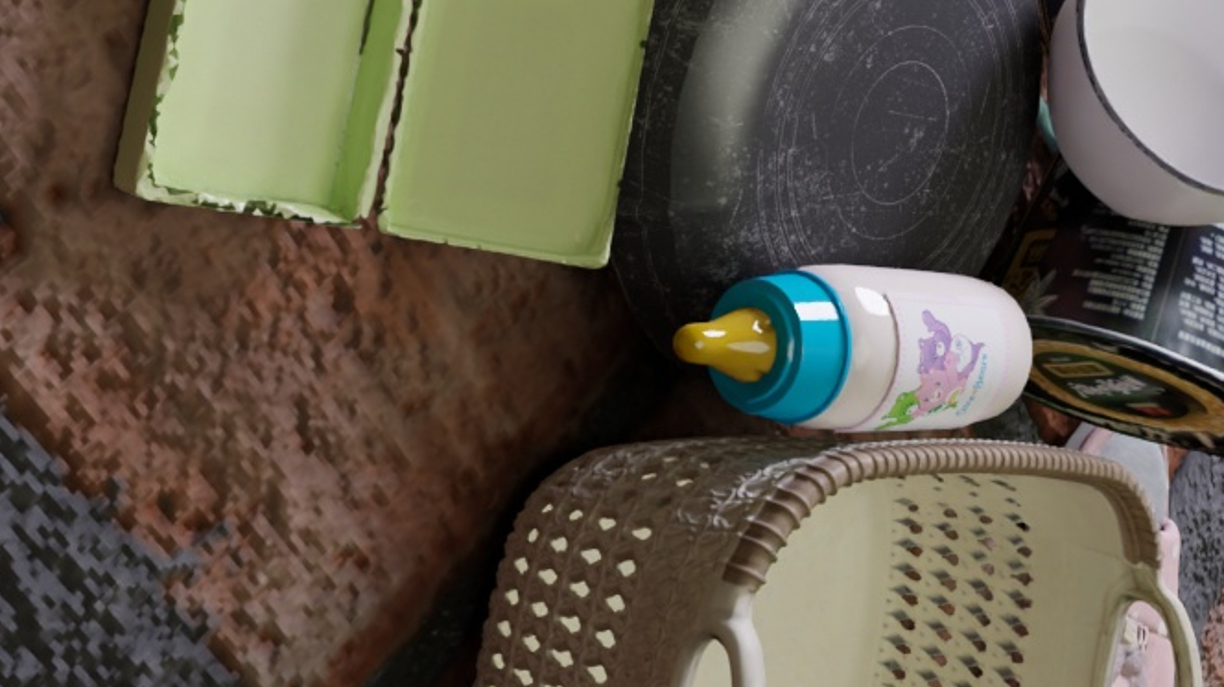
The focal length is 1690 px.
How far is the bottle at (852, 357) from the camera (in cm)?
52.1
